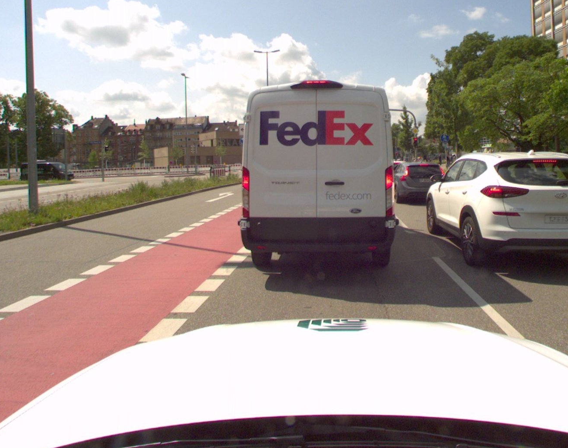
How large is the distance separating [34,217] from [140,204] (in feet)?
13.0

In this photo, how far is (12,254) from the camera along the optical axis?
7.73 m

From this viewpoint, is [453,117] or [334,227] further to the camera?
[453,117]

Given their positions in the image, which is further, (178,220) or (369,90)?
(178,220)

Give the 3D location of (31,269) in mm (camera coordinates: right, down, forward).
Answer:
(-3592, 584, 6634)

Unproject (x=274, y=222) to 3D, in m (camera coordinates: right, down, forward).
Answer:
(-0.09, -0.04, 5.38)

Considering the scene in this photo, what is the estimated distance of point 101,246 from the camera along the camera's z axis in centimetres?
814

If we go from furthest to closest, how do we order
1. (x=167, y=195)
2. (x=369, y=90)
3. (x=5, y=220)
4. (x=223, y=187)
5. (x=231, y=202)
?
(x=223, y=187)
(x=167, y=195)
(x=231, y=202)
(x=5, y=220)
(x=369, y=90)

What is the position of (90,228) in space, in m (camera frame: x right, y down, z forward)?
(-4.44, 0.03, 10.45)

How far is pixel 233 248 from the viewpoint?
768cm

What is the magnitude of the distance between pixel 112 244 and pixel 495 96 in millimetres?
31080

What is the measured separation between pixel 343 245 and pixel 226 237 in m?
4.01

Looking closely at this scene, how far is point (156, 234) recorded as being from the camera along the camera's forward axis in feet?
30.5

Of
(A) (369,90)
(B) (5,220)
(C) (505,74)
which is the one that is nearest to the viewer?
(A) (369,90)

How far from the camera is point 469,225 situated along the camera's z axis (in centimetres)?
602

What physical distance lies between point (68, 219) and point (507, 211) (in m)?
10.3

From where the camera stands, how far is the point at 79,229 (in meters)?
10.4

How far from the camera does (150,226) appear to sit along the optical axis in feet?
34.3

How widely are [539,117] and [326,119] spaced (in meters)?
26.7

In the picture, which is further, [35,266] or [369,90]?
[35,266]

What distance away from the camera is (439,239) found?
8017mm

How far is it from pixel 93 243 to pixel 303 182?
5.08 meters

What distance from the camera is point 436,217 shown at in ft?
26.9
